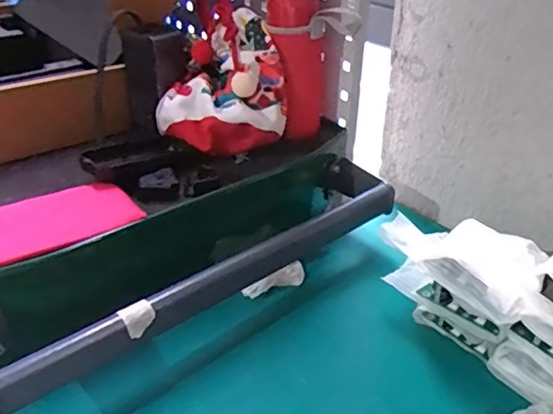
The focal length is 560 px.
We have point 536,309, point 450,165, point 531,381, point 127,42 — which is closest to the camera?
point 536,309

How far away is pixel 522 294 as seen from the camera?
1.543ft

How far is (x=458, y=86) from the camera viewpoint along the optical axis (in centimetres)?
65.7

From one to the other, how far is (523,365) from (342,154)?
0.341 m

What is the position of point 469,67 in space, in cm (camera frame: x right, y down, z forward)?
(22.7, -16.4, 63.3)

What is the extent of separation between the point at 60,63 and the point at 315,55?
0.321 meters

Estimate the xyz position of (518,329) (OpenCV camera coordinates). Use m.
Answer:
(0.228, 0.116, 0.515)

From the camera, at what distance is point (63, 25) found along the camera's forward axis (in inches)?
40.22

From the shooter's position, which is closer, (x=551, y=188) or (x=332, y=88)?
(x=551, y=188)

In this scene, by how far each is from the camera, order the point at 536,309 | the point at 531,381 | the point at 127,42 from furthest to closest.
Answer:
the point at 127,42 → the point at 531,381 → the point at 536,309

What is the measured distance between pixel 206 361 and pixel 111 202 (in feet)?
0.584

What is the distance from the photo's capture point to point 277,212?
2.313 feet

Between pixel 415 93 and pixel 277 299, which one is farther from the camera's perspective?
pixel 415 93

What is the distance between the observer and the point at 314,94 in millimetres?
695

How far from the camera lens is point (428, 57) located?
66.8 centimetres

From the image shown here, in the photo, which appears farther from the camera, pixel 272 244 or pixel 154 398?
pixel 272 244

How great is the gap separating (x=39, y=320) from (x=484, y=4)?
0.573 meters

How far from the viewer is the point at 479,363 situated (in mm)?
540

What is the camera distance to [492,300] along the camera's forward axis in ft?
1.615

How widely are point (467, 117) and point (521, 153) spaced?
80 millimetres

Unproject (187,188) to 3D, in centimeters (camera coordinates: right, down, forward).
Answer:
(-9.2, -2.0, 58.7)

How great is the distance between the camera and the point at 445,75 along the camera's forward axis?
26.08 inches

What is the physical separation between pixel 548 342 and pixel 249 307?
0.300 metres
